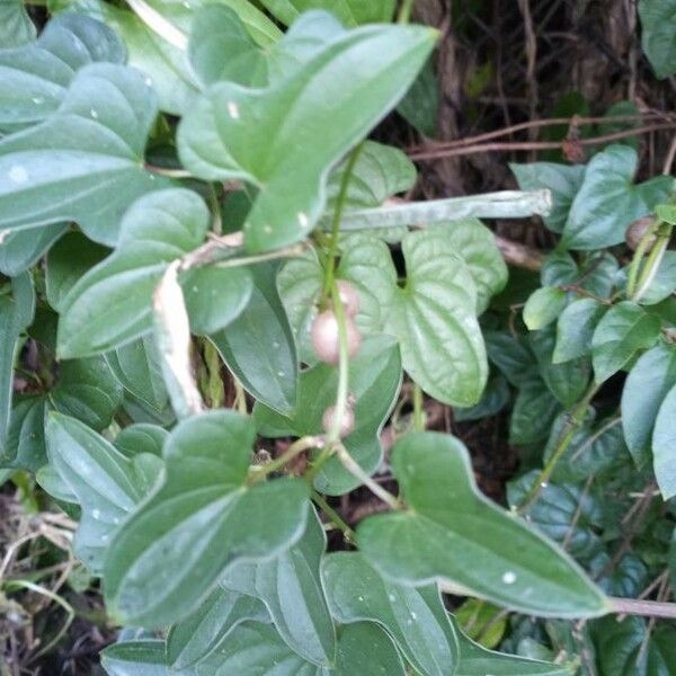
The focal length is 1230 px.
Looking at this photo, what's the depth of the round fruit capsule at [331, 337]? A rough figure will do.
roughly 0.30 meters
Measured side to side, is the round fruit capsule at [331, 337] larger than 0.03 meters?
no
